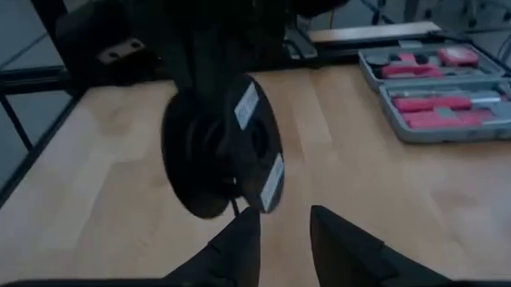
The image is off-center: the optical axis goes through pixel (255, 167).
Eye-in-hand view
Query: Determine the vector, in mm, from the camera's origin to the small black spool, with components along x right, y down, z forward.
Result: -16, -6, 145
